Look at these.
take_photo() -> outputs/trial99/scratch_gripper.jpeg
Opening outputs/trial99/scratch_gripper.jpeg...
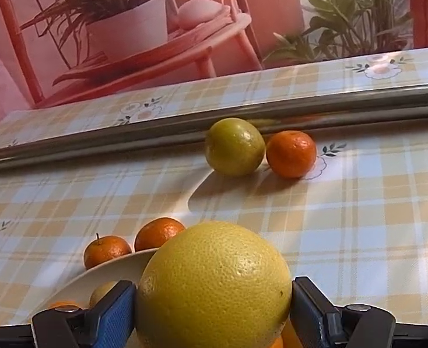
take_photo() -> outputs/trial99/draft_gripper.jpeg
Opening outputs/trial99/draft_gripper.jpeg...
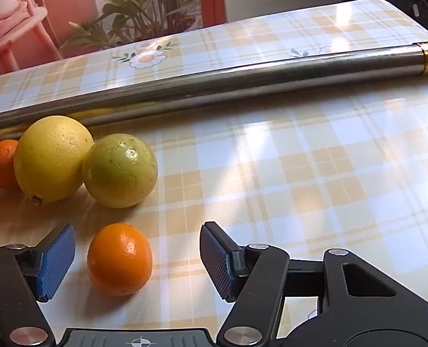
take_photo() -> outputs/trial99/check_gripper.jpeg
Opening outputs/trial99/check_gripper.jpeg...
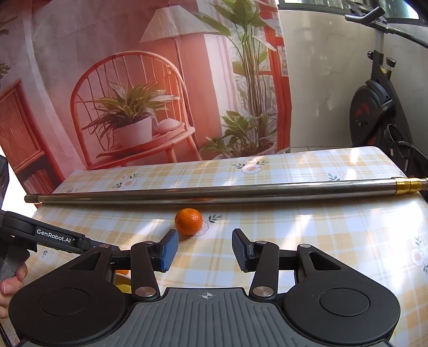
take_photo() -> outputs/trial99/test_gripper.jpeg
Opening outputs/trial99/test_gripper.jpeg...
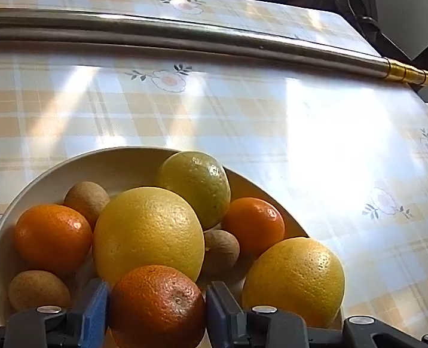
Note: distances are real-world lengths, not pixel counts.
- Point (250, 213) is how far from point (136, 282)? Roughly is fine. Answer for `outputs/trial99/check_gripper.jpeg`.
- 238 mm
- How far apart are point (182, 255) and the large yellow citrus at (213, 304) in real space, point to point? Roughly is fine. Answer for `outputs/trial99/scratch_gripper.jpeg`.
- 17 mm
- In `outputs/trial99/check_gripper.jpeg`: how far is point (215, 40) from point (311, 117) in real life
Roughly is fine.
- 881 mm
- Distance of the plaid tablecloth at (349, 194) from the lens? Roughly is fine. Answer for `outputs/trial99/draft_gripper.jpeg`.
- 225 mm
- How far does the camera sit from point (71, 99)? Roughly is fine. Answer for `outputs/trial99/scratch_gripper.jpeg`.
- 750 mm
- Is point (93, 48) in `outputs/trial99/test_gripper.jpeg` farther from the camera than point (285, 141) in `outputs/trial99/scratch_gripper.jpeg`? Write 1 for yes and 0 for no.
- 1
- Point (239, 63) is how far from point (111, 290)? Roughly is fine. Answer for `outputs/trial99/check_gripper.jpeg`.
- 806 mm
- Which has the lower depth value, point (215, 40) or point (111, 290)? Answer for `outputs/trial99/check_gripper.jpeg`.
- Point (111, 290)
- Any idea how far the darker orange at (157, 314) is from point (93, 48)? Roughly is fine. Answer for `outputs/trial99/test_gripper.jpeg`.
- 299 mm
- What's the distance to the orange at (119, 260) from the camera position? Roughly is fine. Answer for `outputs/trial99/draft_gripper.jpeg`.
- 178 mm
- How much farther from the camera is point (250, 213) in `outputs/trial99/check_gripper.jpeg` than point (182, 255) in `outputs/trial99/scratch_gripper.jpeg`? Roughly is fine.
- 161 mm
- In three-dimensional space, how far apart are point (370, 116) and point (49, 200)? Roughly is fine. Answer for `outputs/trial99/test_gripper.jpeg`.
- 376 mm
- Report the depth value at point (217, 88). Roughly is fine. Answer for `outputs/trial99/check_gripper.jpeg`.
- 684 mm
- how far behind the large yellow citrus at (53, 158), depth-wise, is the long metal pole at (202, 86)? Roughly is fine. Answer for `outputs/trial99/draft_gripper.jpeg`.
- 64 mm
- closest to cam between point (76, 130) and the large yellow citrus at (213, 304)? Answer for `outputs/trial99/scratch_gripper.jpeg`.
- The large yellow citrus at (213, 304)
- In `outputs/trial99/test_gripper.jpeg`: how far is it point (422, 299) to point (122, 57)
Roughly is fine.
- 323 mm
